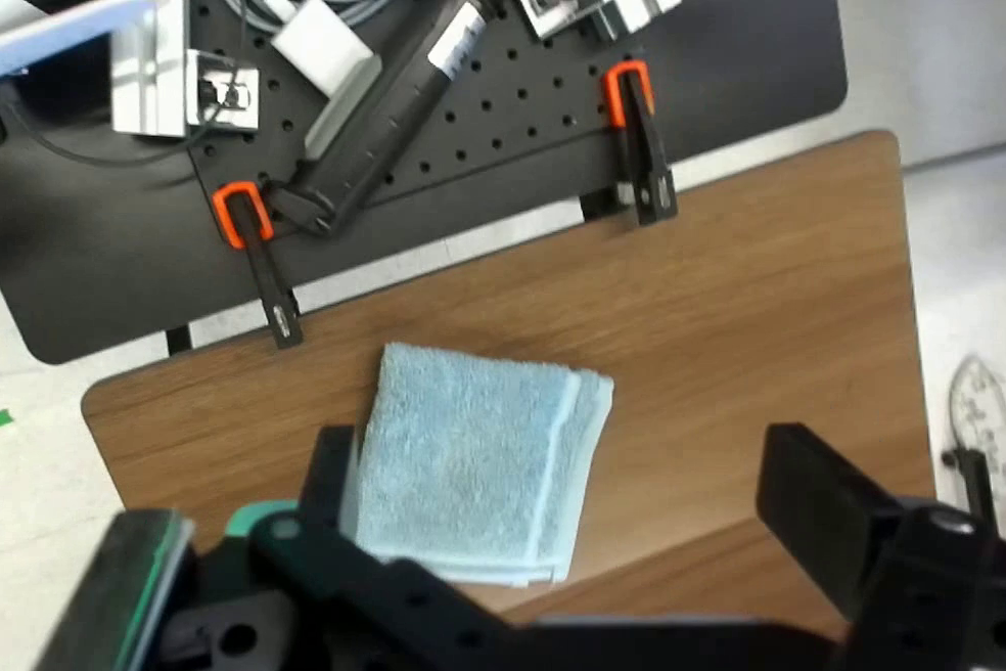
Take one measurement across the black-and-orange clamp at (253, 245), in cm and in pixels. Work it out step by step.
Real size: about 10.9 cm
Edges: (231, 183), (290, 347)
Size in pixels = sqrt((290 - 231)^2 + (347 - 183)^2) = 174 px
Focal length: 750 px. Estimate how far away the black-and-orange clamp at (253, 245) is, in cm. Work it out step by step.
Distance = focal length * real size / size in pixels = 750 * 10.9 / 174 = 47.0 cm
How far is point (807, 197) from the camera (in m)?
0.556
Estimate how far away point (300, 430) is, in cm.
52.7
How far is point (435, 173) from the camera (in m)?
0.499
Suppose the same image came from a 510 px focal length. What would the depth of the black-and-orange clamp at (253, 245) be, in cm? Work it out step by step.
Distance = focal length * real size / size in pixels = 510 * 10.9 / 174 = 31.9 cm
